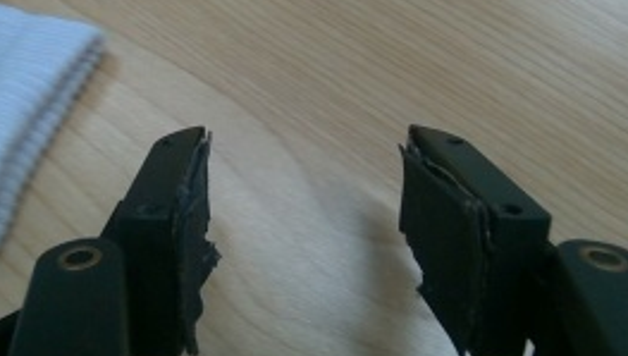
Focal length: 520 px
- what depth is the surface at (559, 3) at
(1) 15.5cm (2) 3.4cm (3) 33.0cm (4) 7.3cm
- 1
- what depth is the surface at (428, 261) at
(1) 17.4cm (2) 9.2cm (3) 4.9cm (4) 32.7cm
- 2
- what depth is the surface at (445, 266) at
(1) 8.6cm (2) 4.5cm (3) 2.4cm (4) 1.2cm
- 1
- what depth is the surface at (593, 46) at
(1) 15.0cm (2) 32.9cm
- 1
